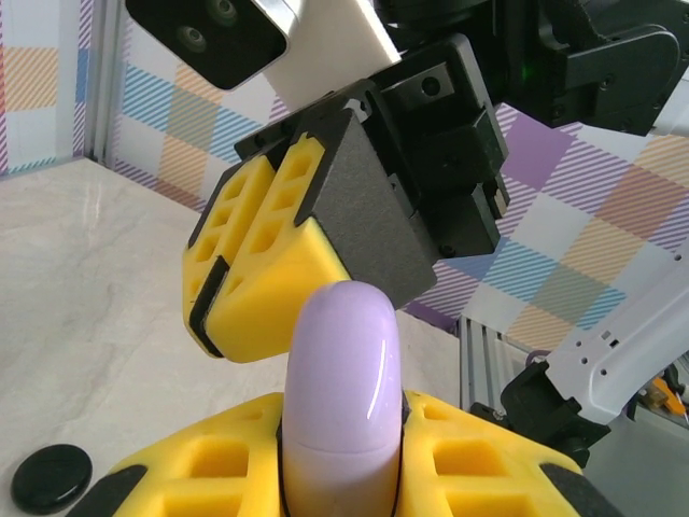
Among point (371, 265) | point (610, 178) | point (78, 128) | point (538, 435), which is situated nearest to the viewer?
point (371, 265)

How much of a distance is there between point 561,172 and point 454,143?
0.58 metres

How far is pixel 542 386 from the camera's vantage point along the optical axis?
15.97 inches

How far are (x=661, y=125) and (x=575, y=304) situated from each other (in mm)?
554

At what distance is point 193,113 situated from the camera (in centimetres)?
72.8

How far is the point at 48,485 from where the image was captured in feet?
0.98

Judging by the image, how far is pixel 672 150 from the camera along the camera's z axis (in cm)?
57.6

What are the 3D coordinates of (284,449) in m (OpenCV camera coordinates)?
(-0.008, 0.030, 0.066)

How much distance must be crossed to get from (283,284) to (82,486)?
1.043ft

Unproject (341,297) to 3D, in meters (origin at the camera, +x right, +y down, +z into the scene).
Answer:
(0.001, 0.006, 0.072)

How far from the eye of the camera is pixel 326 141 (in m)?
0.11

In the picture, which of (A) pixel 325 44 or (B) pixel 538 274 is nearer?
(A) pixel 325 44

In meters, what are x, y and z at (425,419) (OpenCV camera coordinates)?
(0.015, 0.028, 0.074)

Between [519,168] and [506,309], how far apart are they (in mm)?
246

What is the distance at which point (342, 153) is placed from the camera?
0.344ft

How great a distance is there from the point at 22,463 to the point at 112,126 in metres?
0.63

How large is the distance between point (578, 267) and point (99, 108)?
2.794 ft

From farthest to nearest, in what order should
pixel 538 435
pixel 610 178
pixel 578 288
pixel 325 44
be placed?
pixel 578 288 > pixel 610 178 > pixel 538 435 > pixel 325 44

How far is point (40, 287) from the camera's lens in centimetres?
46.3

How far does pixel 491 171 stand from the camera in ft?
0.42

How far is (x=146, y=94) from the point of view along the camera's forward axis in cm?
73.3

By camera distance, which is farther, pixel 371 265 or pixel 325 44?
pixel 325 44

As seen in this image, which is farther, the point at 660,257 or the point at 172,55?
the point at 172,55
